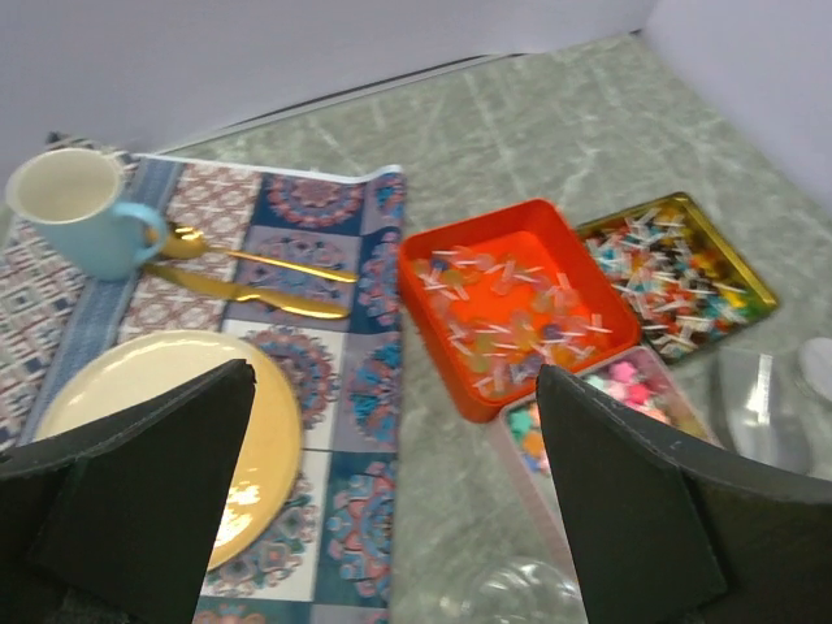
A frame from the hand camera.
### how far left-right is the cream plate at (148,364) relative to the hand
Give it in inches.
9.1 left

### Along the approach axis, how far is the cream plate at (148,364) ahead of the jaws? Give it in inches. Leave out the unit.
6.6

### What direction, left or right, puts the gripper in line with the blue mug at (68,191)?
left

### Would the hand remain short of the blue mug at (68,191) following a 5 inches forward move along its axis? Reply YES or NO.
YES

